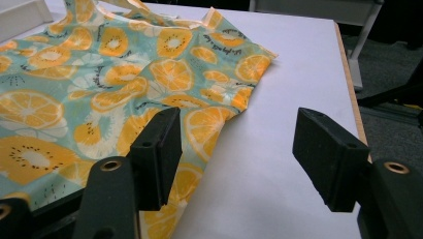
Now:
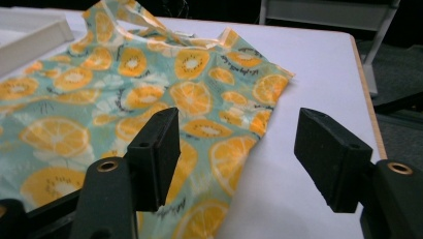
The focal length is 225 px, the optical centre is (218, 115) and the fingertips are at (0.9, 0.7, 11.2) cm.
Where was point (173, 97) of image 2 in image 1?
[153, 73]
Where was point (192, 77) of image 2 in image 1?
[174, 55]
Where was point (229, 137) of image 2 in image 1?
[207, 107]
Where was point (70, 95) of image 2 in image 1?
[44, 70]
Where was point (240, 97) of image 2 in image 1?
[223, 75]
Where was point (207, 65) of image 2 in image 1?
[190, 44]
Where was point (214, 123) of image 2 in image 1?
[194, 98]
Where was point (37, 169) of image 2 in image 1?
[2, 136]
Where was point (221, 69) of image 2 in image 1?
[203, 48]
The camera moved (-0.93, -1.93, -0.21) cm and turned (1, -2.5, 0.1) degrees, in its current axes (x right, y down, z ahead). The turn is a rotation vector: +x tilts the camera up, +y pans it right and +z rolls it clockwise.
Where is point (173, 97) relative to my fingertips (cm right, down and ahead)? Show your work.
In image 1: (153, 73)
Lens distortion: small
Corrected for the turn = (153, 73) rotated by (-1, 2.5, -0.1) degrees = (164, 78)
Disparity in y = 78 - 97 = -19 px
Pixels from centre = 78 - 115 = -37 px
Depth = (focal length * move down - pixels from centre * move ahead) / disparity = (225 * (-1.93) - (-37) * (-0.21)) / (-19) = (-434.25 - 7.77) / (-19) = -442.02 / (-19) = 23.3 cm
Right of the camera = (x - centre x) * depth / focal length = (173 - 218) * 23.3 / 225 = -4.7 cm
Down from the camera = (y - centre y) * depth / focal length = (97 - 115) * 23.3 / 225 = -1.9 cm
From the fingertips = (right, down, depth) - fingertips = (-4.7, -1.9, 23.3) - (0.9, 0.7, 11.2) = (-5.6, -2.6, 12.1) cm
Would closing now pinch that exact spot? no
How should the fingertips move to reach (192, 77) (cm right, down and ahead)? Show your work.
In image 1: (174, 55)
Lens distortion: small
Corrected for the turn = (174, 55) rotated by (-1, 2.5, -0.1) degrees = (184, 60)
Disparity in y = 60 - 77 = -17 px
Pixels from centre = 60 - 115 = -55 px
Depth = (focal length * move down - pixels from centre * move ahead) / disparity = (225 * (-1.93) - (-55) * (-0.21)) / (-17) = (-434.25 - 11.55) / (-17) = -445.8 / (-17) = 26.2 cm
Right of the camera = (x - centre x) * depth / focal length = (192 - 218) * 26.2 / 225 = -3.0 cm
Down from the camera = (y - centre y) * depth / focal length = (77 - 115) * 26.2 / 225 = -4.4 cm
From the fingertips = (right, down, depth) - fingertips = (-3.0, -4.4, 26.2) - (0.9, 0.7, 11.2) = (-3.9, -5.1, 15.0) cm
Would closing now pinch that exact spot? no
